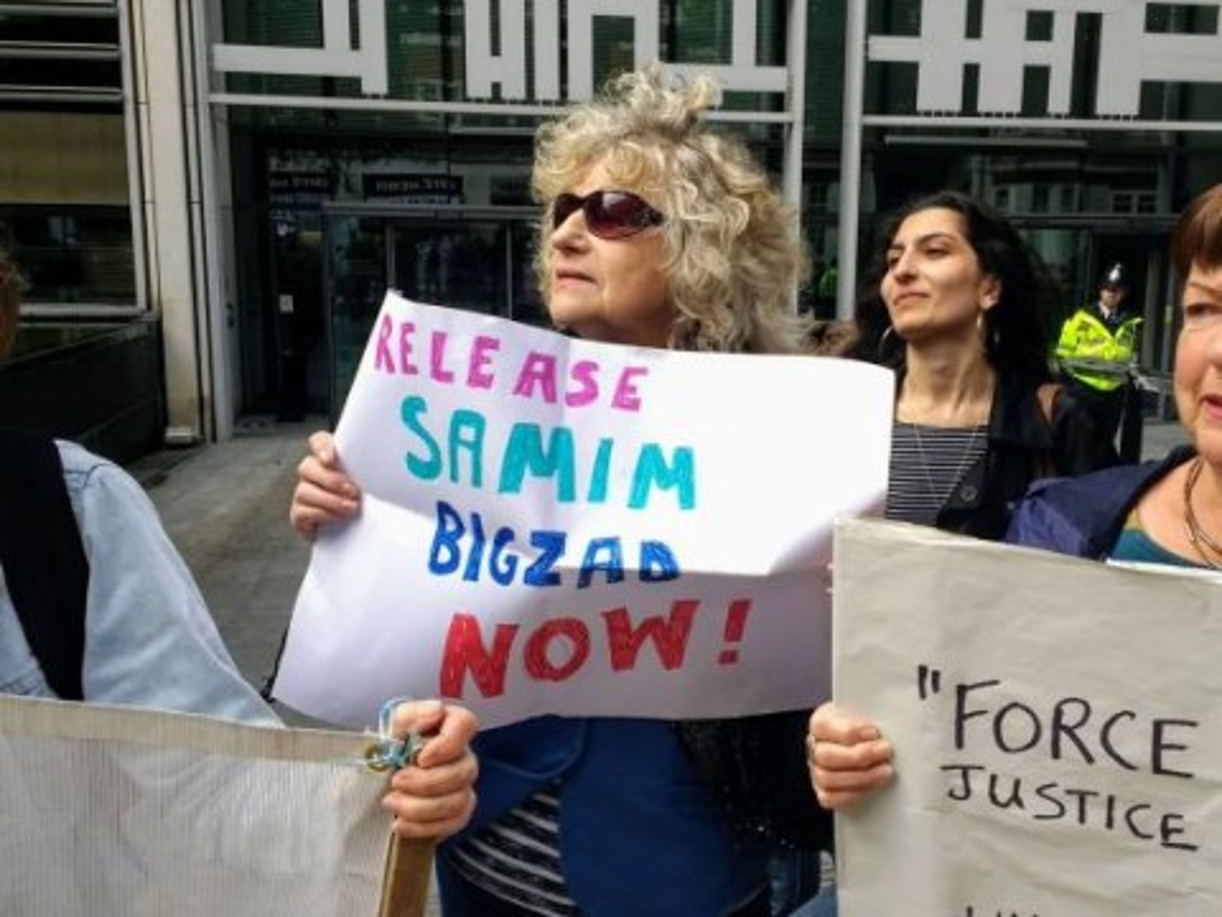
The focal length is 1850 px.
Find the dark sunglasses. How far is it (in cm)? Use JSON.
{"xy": [607, 212], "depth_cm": 188.2}
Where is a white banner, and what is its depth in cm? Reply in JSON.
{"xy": [581, 526], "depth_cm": 175.3}
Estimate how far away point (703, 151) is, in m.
1.921
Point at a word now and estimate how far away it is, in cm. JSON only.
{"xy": [571, 645], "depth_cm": 176.6}
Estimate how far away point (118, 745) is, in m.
1.512
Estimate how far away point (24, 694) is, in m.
1.546
